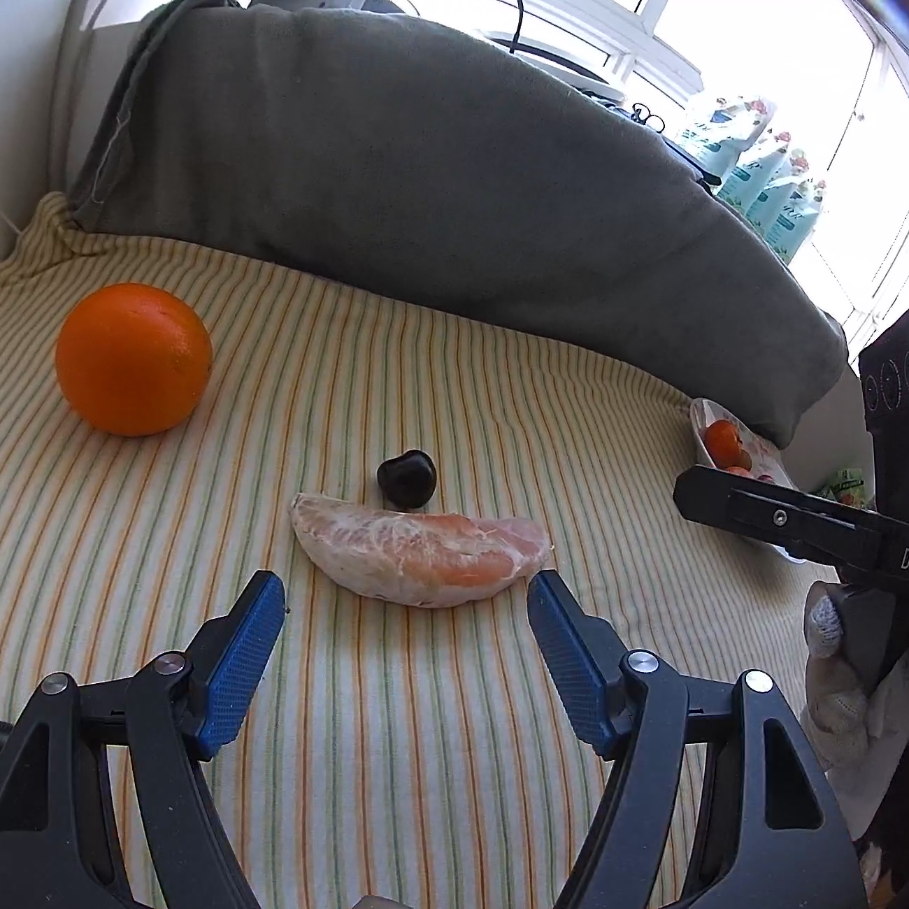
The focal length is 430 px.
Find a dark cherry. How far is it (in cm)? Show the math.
Position in the image: (406, 477)
Endpoints: (379, 492), (437, 472)
Span in the image = √((437 − 379)² + (492 − 472)²) = 61 px
Real span ≈ 2.6 cm
Distance from the camera = focal length × real span / span in the image = 430 × 2.6 / 61 = 18.3 cm
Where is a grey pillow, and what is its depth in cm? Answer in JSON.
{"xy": [450, 175], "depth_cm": 21.7}
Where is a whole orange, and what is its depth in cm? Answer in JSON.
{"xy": [133, 359], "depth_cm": 13.3}
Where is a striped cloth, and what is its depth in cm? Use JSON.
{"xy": [66, 595], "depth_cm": 10.7}
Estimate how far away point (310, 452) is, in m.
0.19
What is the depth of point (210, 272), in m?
0.23
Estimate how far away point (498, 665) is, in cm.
14.8
